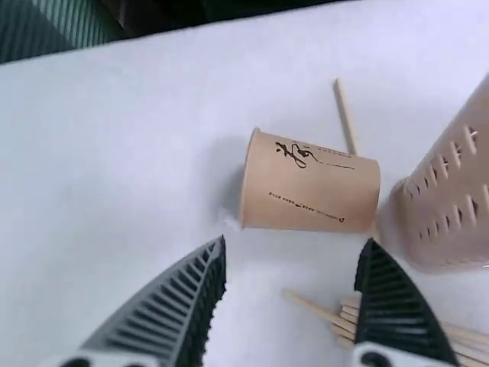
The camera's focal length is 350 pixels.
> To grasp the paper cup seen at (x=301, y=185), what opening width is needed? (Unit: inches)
2.1 inches.
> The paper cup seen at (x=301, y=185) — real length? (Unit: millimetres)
82 millimetres.
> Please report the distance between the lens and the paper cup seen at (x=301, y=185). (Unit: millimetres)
202 millimetres.
